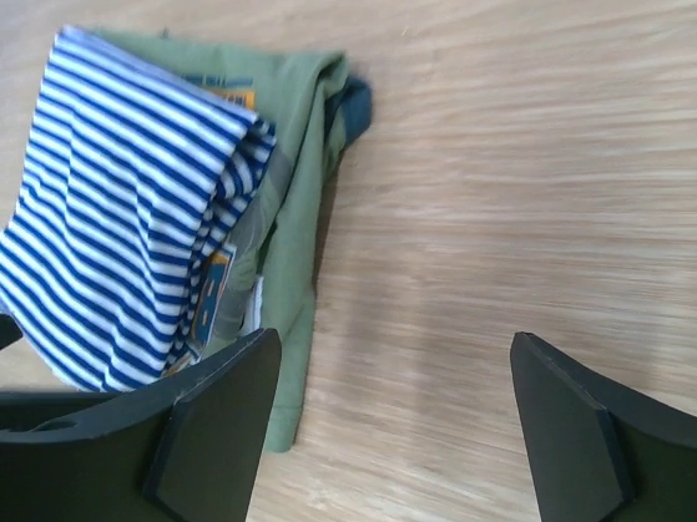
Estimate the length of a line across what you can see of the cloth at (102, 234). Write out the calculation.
Actual size ≈ 16.8 cm
Opposite edges: (46, 361), (173, 75)
Size in the image = √((173 - 46)² + (361 - 75)²) = 313 px
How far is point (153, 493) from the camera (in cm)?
7.7
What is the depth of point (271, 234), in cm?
23.4
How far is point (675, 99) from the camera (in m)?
0.182
